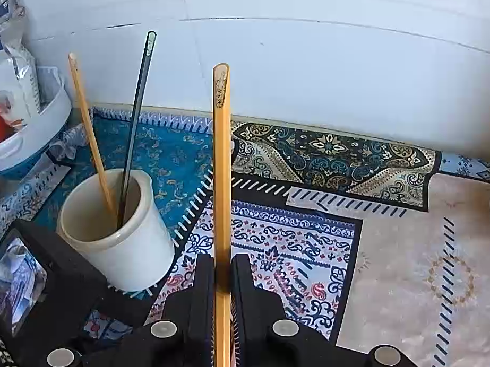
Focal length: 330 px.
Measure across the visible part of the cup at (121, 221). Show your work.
True size ≈ 12.1 cm
Edge pixels: (81, 183), (169, 268)
Apparent size = √((169 - 81)² + (268 - 183)²) = 122 px
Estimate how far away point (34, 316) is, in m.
0.133
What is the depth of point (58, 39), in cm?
42.6
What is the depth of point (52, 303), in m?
0.136
